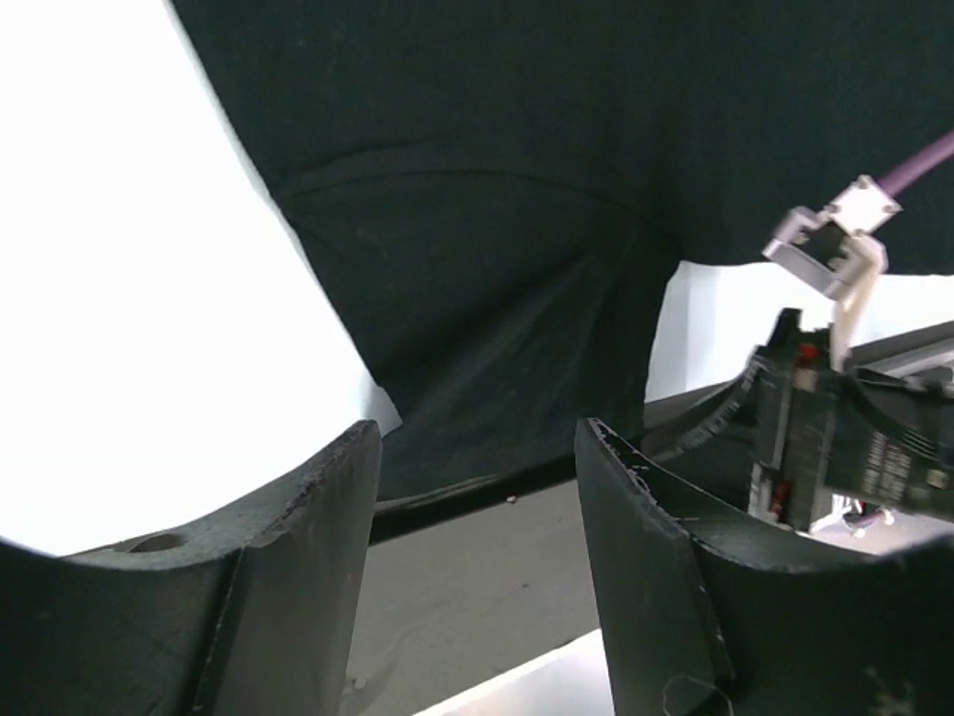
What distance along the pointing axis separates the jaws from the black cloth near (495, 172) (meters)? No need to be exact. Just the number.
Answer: 0.16
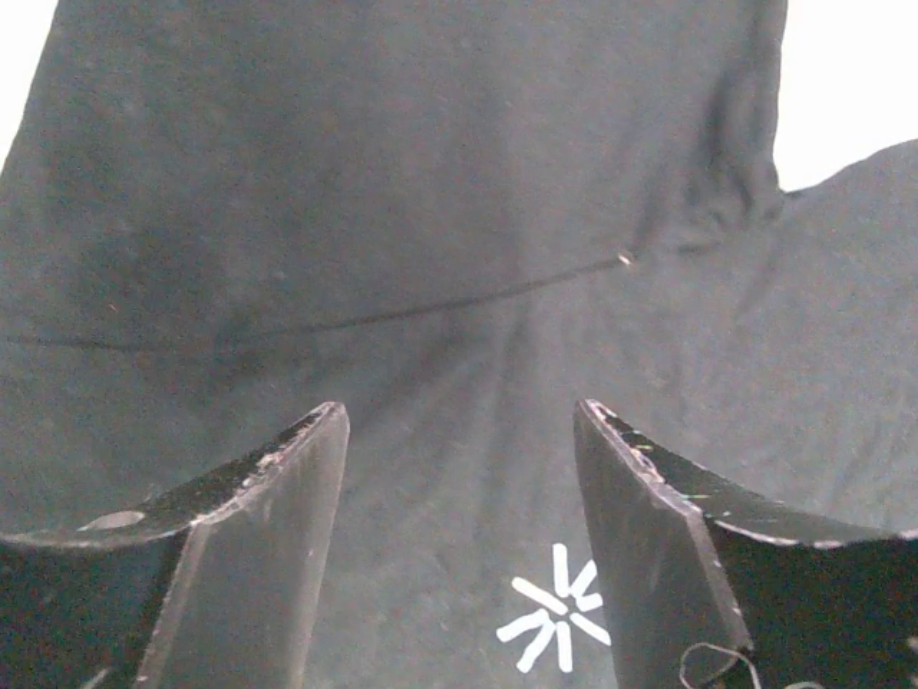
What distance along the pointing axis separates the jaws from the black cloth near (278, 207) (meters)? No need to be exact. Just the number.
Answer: 0.04
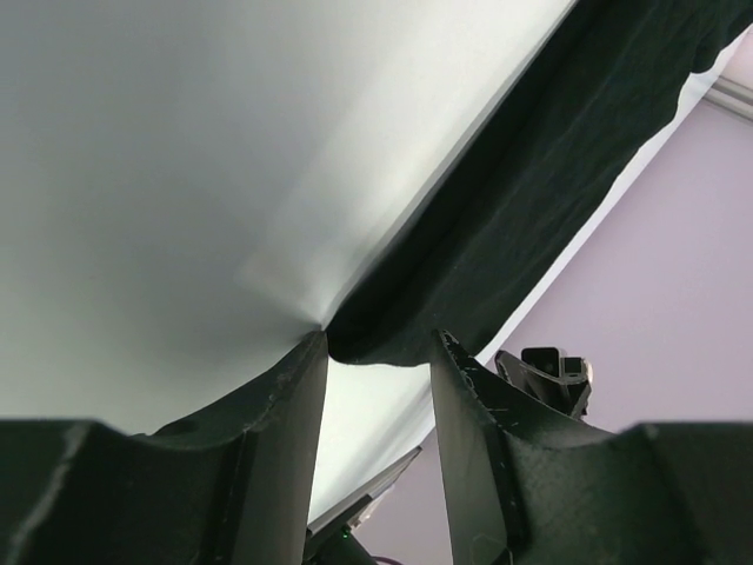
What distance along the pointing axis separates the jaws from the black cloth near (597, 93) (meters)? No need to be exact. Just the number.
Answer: 0.06
